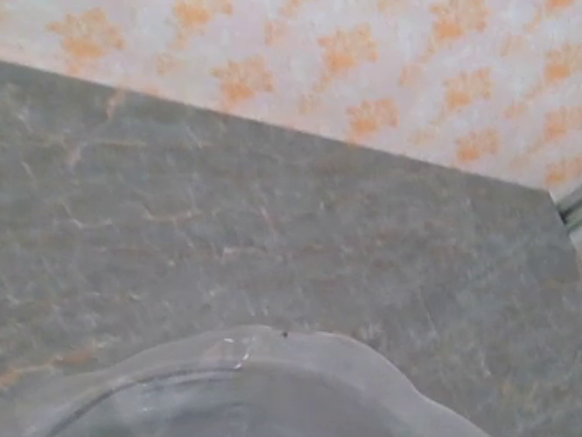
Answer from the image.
The spot at pixel (x=72, y=37) lies at roughly 541 mm from the camera.
The camera sees the spot at pixel (x=407, y=186) at a depth of 724 mm.
Between the spot at pixel (x=78, y=244) and the spot at pixel (x=496, y=48), the lens is nearest to the spot at pixel (x=78, y=244).
In this photo, of the spot at pixel (x=440, y=260) and the spot at pixel (x=237, y=248), the more distant one is the spot at pixel (x=440, y=260).
